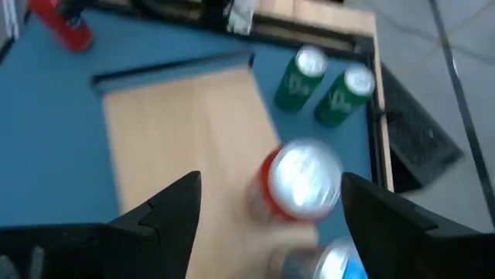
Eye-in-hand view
I need to move sideways to line up with the red can near (x=298, y=186), and the move is 2.4cm to the right.
Looking down the gripper's axis, the fingertips are behind the blue can near (x=329, y=260) by 2.1cm.
Along the camera's viewing axis, the red can near (x=298, y=186) is 18.0cm out.
